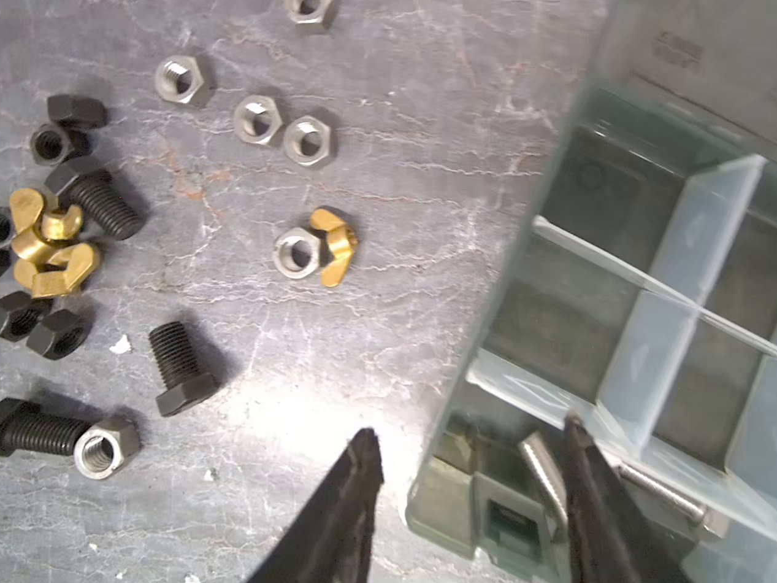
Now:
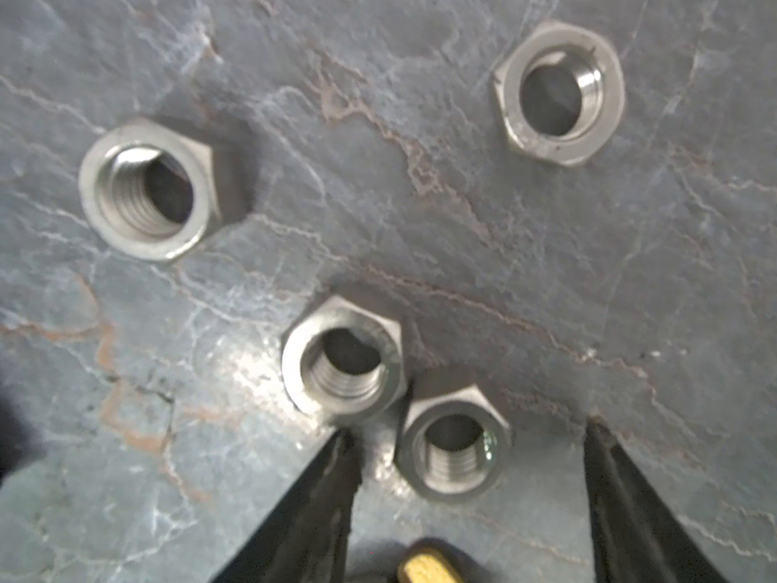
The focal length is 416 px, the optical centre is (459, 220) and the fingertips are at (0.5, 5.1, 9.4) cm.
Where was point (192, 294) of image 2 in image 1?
[201, 127]
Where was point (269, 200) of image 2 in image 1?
[222, 81]
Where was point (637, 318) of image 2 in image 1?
[378, 80]
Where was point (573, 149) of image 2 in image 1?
[314, 16]
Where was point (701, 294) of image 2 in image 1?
[401, 62]
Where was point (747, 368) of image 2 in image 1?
[434, 87]
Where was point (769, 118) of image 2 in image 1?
out of view
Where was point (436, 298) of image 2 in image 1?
[294, 98]
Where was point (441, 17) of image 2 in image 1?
out of view
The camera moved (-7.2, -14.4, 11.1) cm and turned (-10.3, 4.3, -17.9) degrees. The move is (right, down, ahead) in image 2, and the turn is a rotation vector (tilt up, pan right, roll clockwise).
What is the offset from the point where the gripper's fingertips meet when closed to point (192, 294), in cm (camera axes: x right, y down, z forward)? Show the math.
Same point in image 1: (201, 127)
Lens distortion: small
Corrected for the turn = (201, 127) rotated by (10.3, -4.3, 17.9) degrees = (193, -54)
Shift in y = -54 - 294 = -348 px
Pixels from centre = -54 - 220 = -274 px
Depth = (focal length * move down - pixels from centre * move ahead) / shift = (416 * (-14.4) - (-274) * 11.1) / (-348) = (-5990.4 - (-3041.4)) / (-348) = -2949 / (-348) = 8.5 cm
Right of the camera = (x - centre x) * depth / focal length = (192 - 459) * 8.5 / 416 = -5.5 cm
Down from the camera = (y - centre y) * depth / focal length = (294 - 220) * 8.5 / 416 = 1.5 cm
From the fingertips = (right, down, depth) - fingertips = (-5.5, 1.5, 8.5) - (0.5, 5.1, 9.4) = (-6.0, -3.6, -0.9) cm
Would the fingertips close on that exact spot? no
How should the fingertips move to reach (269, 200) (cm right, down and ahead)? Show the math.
Same point in image 1: (222, 81)
Lens distortion: small, but non-square pixels can throw off triangulation
Depth ≈ 8.8 cm
Right of the camera = (x - centre x) * depth / focal length = (269 - 459) * 8.8 / 416 = -4.0 cm
Down from the camera = (y - centre y) * depth / focal length = (200 - 220) * 8.8 / 416 = -0.4 cm
From the fingertips = (right, down, depth) - fingertips = (-4.0, -0.4, 8.8) - (0.5, 5.1, 9.4) = (-4.5, -5.5, -0.6) cm
Would the fingertips close on that exact spot? no
